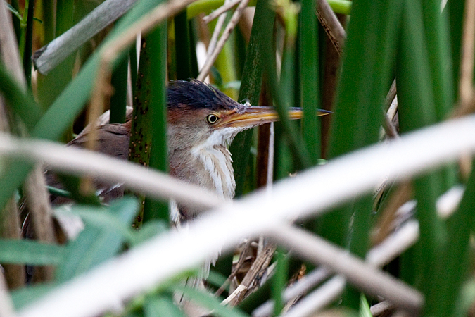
[request] How much larger is the depth of the spot at column 177, row 122 than that of the spot at column 223, row 236?
[reply] 19.4cm
[request] Judging by depth only, is the bird nearer to the viewer than the spot at column 164, row 249? Yes or no?
[reply] no
[request] What's the as-the-crow-flies distance from the bird at column 193, row 137 to the spot at column 177, row 122?
[reply] 1.0cm
[request] depth of the spot at column 144, row 147
[reply] 28.0cm
